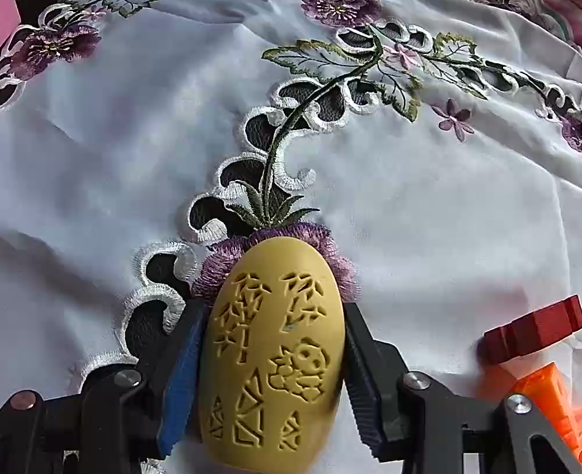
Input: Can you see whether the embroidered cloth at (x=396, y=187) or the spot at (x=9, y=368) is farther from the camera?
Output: The embroidered cloth at (x=396, y=187).
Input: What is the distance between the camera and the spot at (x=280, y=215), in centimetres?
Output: 14.1 centimeters.
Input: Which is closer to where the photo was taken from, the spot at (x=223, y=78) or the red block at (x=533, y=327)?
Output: The red block at (x=533, y=327).
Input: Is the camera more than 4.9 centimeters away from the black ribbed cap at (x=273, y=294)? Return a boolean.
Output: Not in view.
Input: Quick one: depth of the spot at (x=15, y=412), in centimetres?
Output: 5.6 centimeters.
